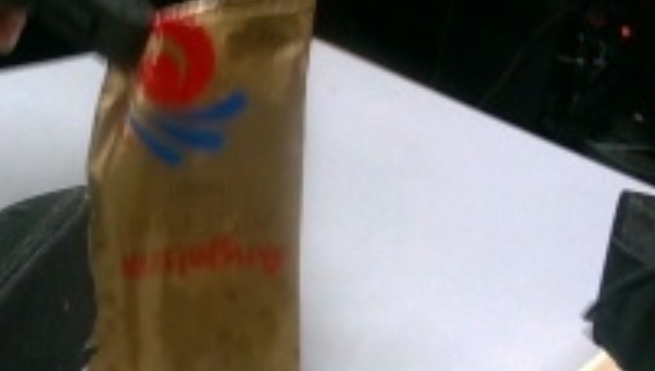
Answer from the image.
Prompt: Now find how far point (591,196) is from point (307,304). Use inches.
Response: 10.0 in

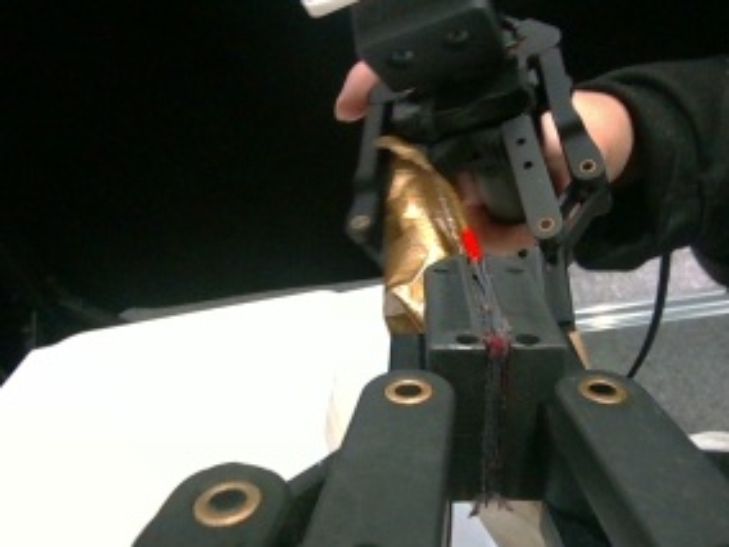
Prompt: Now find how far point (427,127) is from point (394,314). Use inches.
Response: 3.1 in

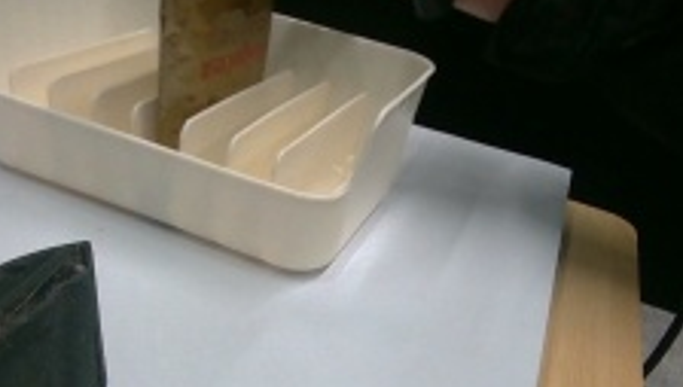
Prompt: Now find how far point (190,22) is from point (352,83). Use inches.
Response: 4.8 in

